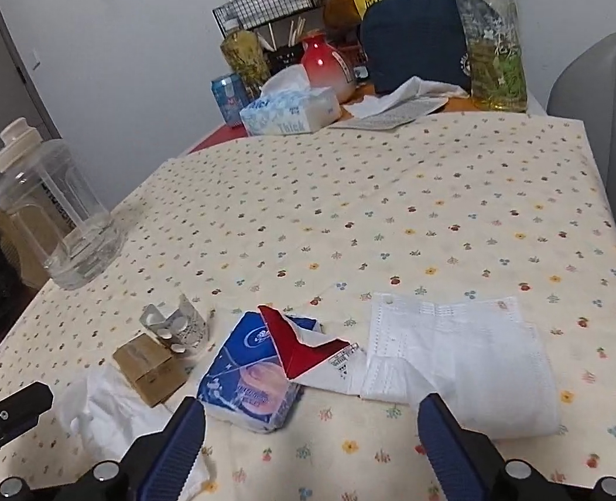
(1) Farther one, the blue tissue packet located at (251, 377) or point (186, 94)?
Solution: point (186, 94)
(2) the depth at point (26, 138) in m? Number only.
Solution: 0.312
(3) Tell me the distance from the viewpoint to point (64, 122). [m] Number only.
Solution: 1.378
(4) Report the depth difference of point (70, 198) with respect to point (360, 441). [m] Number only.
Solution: 0.199
